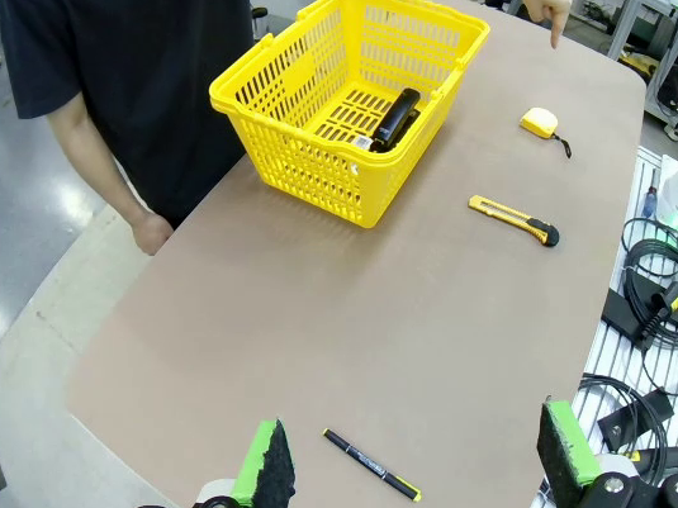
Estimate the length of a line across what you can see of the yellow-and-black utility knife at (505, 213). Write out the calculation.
True span: about 14.6 cm
Endpoints: (471, 196), (558, 240)
Apparent span = sqrt((558 - 471)^2 + (240 - 196)^2) = 97 px
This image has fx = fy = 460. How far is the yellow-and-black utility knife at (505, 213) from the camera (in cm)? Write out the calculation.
Depth = focal length * true span / apparent span = 460 * 14.6 / 97 = 69.2 cm
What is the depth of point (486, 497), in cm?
48.2
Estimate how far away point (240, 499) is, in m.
0.10
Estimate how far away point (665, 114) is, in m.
2.04
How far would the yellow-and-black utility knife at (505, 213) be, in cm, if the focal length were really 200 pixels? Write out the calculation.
Depth = focal length * true span / apparent span = 200 * 14.6 / 97 = 30.1 cm
